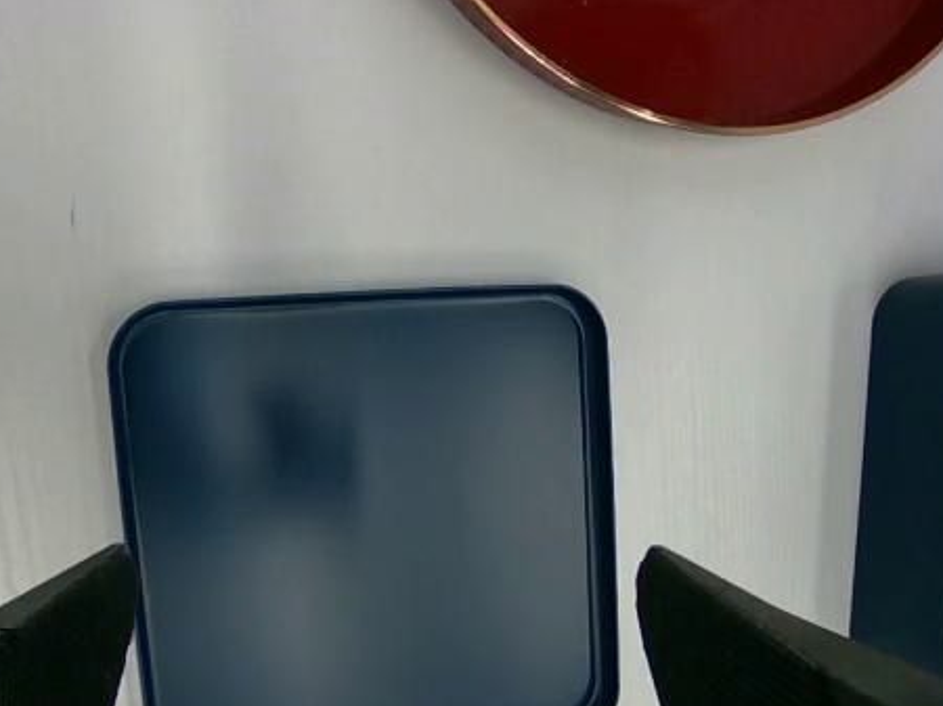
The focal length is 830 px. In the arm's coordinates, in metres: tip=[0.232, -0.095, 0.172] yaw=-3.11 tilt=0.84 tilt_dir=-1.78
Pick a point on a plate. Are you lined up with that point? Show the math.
Plate: at (717, 42)
Going straight down, the gripper lands at: (281, 486)
Error right in the picture ~ 0.175 m
Error up in the picture ~ 0.174 m
Picture right, in the arm's axes = (cos(yaw), sin(yaw)) = (cos(-3.11), sin(-3.11)) = (-1.000, -0.032)
Picture up, in the arm's axes = (-sin(yaw), cos(yaw)) = (0.032, -1.000)
Move = error right * picture right + error up * picture up = 0.175 * (-1.000, -0.032) + 0.174 * (0.032, -1.000) = (-0.169, -0.180) m
Target = tip + move = (0.232, -0.095) + (-0.169, -0.180) = (0.063, -0.275) m
Length of the move = sqrt((-0.169)**2 + (-0.180)**2) = 0.247 m
Lined up (within 0.02 m)? 0.247 >= 0.02, so no
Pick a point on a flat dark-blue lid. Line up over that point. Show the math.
Flat dark-blue lid: at (361, 524)
Going straight down, the gripper lands at: (281, 486)
Error right in the picture ~ 0.030 m
Error up in the picture ~ -0.016 m
Picture right, in the arm's axes = (cos(yaw), sin(yaw)) = (cos(-3.11), sin(-3.11)) = (-1.000, -0.032)
Picture up, in the arm's axes = (-sin(yaw), cos(yaw)) = (0.032, -1.000)
Move = error right * picture right + error up * picture up = 0.030 * (-1.000, -0.032) + (-0.016) * (0.032, -1.000) = (-0.031, 0.015) m
Target = tip + move = (0.232, -0.095) + (-0.031, 0.015) = (0.201, -0.080) m
Length of the move = sqrt((-0.031)**2 + 0.015**2) = 0.034 m
Lined up already (within 0.02 m)? 0.034 >= 0.02, so no
